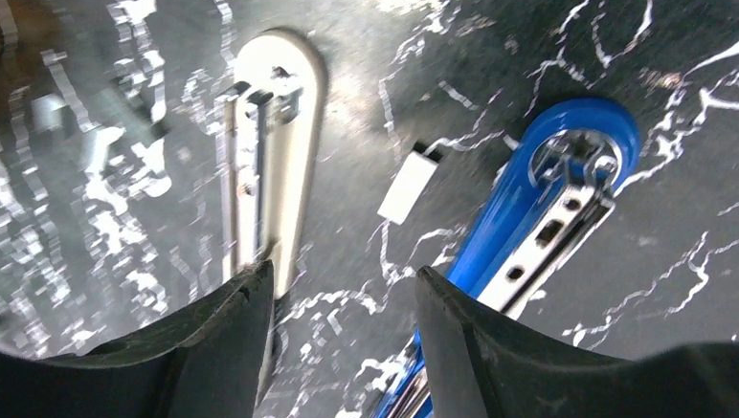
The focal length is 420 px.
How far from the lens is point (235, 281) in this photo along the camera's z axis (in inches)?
4.59

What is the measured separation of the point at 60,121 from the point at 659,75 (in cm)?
28.7

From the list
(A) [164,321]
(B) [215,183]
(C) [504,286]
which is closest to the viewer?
(A) [164,321]

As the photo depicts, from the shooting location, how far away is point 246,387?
108mm

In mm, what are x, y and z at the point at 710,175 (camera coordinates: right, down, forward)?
(116, -11, 146)

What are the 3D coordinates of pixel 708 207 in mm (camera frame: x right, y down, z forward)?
(121, -1, 152)

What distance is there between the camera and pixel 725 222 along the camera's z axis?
0.153 metres

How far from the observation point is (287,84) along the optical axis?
0.538 feet

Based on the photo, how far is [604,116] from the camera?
0.457ft

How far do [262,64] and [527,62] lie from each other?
98mm

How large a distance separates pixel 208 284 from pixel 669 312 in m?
0.261

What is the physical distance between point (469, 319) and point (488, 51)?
0.315 feet

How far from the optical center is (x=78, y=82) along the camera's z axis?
20.9cm

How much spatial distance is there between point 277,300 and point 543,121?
0.191 meters

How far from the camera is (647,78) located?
13.5 cm

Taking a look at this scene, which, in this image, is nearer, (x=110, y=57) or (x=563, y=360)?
(x=563, y=360)

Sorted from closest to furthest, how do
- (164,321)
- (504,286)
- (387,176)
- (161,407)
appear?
(161,407)
(164,321)
(504,286)
(387,176)

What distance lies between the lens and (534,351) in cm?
7.2

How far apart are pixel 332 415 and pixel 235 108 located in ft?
0.902

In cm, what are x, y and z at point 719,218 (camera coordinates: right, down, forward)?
(12.5, 0.4, 15.3)

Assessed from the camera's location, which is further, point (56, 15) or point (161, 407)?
point (56, 15)

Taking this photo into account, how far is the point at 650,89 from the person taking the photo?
13.7 cm

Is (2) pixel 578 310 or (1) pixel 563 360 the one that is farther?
(2) pixel 578 310
